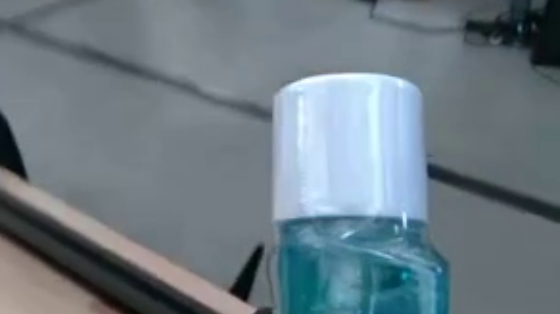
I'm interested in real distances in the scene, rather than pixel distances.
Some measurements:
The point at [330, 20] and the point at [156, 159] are 129.6 cm apart.
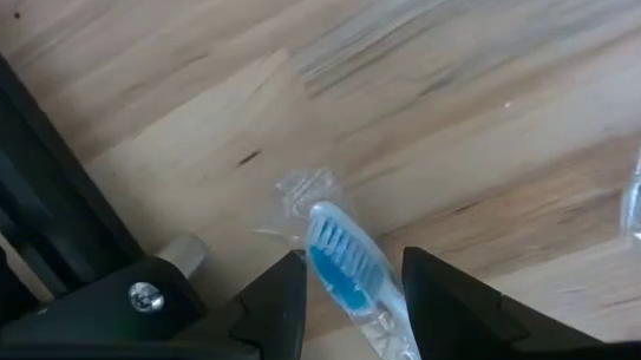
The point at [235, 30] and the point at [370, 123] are 4.1 cm apart.
